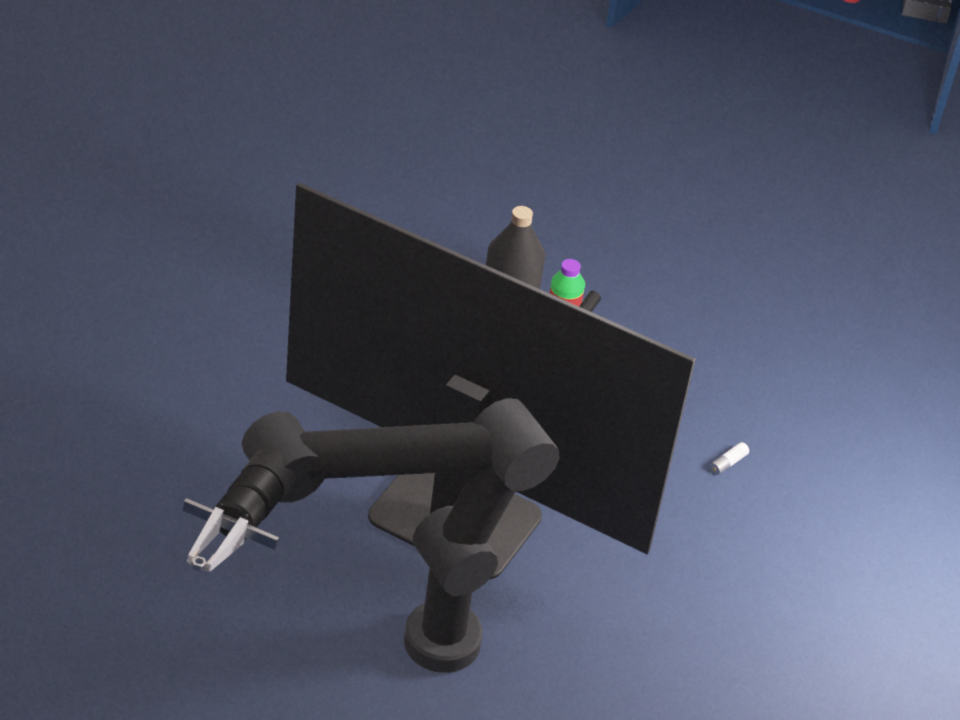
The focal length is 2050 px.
Q1. How far is the monitor at column 472, row 350 from where the picture was taken? A rough figure will do. Tell me briefly.
A1. 2.8 metres from the camera.

Q2. When you look at this photo, can you tell me which of the two, pixel column 714, row 707 or pixel column 661, row 146, is positioned farther away from the camera that took it? Answer in a sentence.
A2. Pixel column 661, row 146 is the farther one.

Q3. Find the real distance, not the image one, between the monitor at column 472, row 350 and the battery at column 729, row 458. A rough figure will do. Tell me briefly.
A3. 0.5 metres

